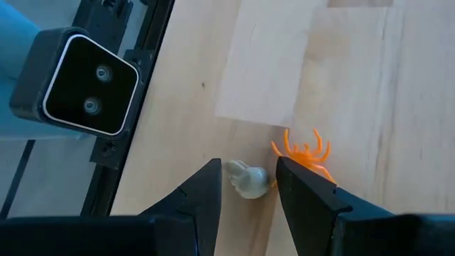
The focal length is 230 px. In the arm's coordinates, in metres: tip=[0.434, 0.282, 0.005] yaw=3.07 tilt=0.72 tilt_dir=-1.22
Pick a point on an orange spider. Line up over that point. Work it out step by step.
Orange spider: pixel (306, 157)
Spot straight below the gripper: (254, 168)
Offset right in the picture ≈ 0.023 m
Offset up in the picture ≈ 0.005 m
Picture right, in the arm's axes = (cos(yaw), sin(yaw)) = (cos(3.07), sin(3.07)) = (-0.997, 0.072)
Picture up, in the arm's axes = (-sin(yaw), cos(yaw)) = (-0.072, -0.997)
Move = offset right × picture right + offset up × picture up = 0.023 × (-0.997, 0.072) + 0.005 × (-0.072, -0.997) = (-0.023, -0.003) m
New position = tip + move = (0.434, 0.282) + (-0.023, -0.003) = (0.411, 0.279) m
Distance to move = √((-0.023)² + (-0.003)²) = 0.023 m
Already lined up (within 0.02 m)? 0.023 ≥ 0.02, so no
